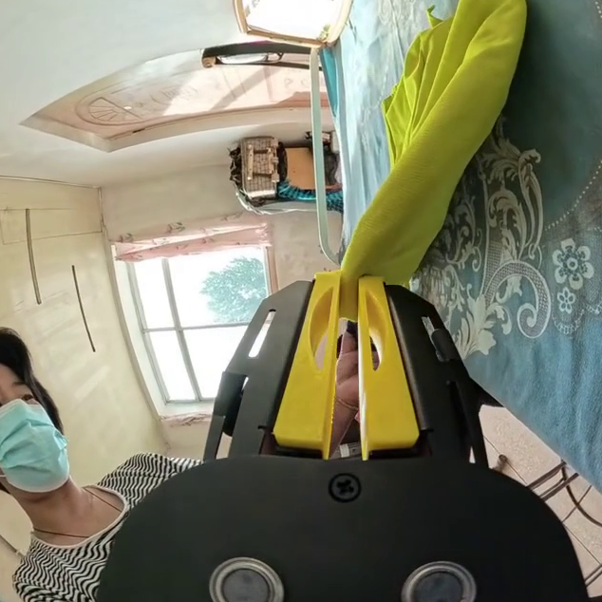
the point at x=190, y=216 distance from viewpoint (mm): 3572
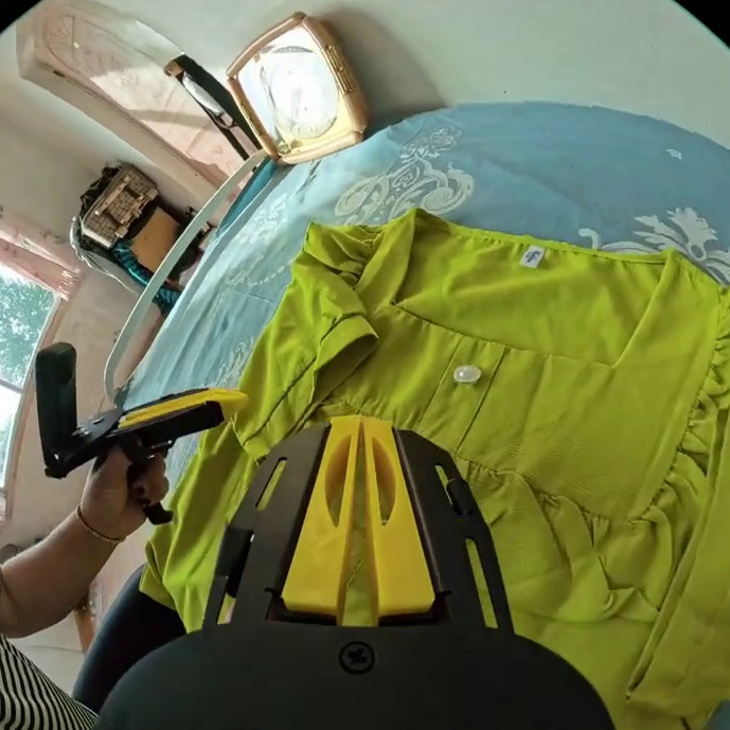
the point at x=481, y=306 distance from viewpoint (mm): 293
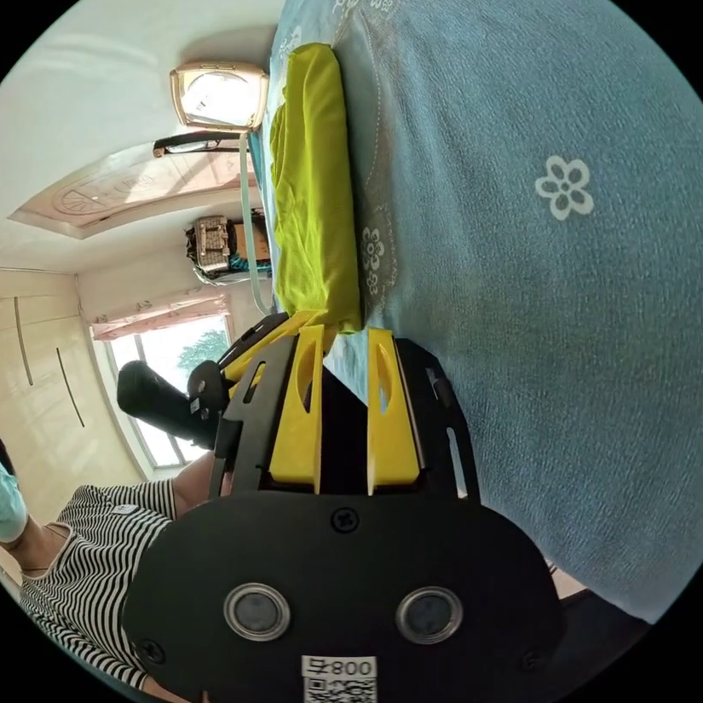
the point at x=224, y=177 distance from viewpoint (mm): 1621
